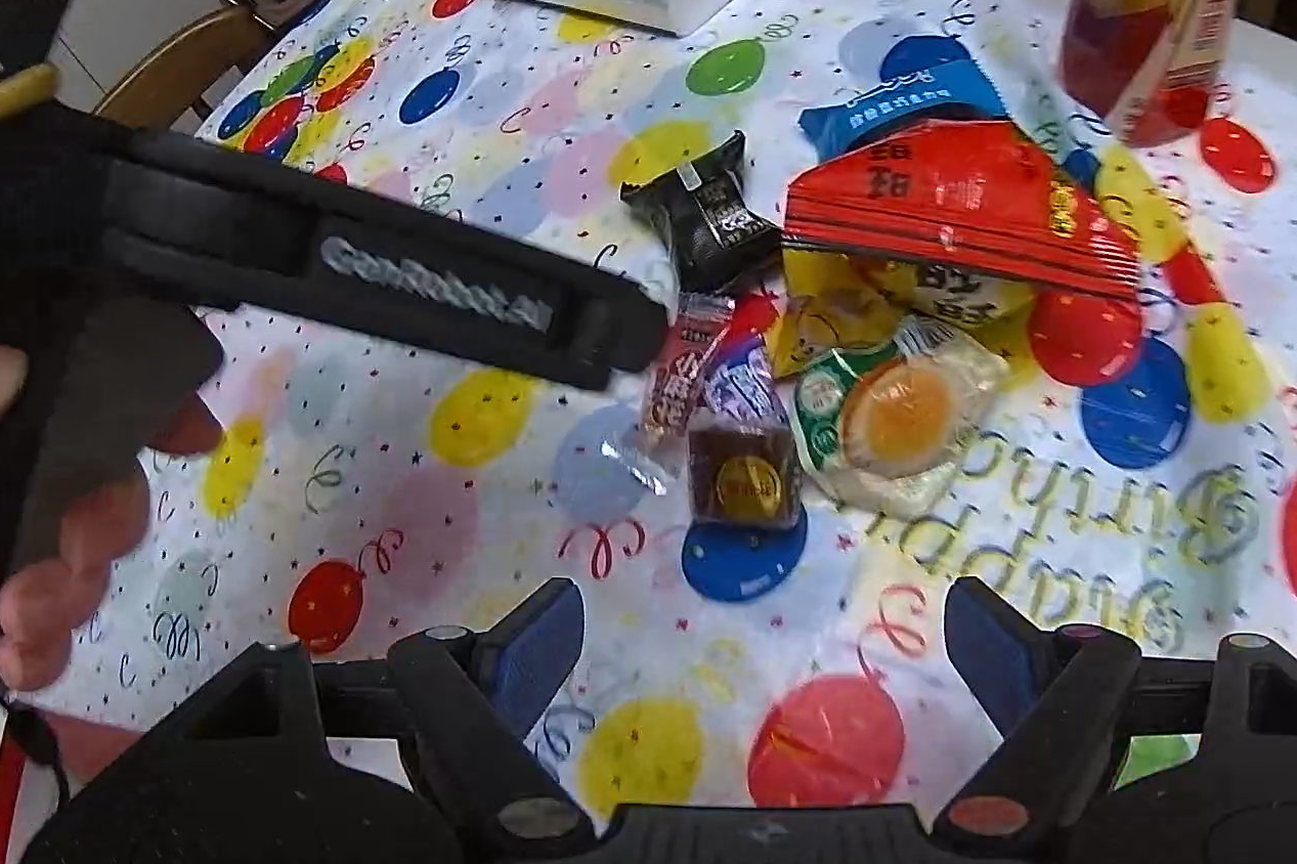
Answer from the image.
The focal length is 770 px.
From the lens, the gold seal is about 22.5 centimeters away.
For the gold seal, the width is 1.9 centimeters.
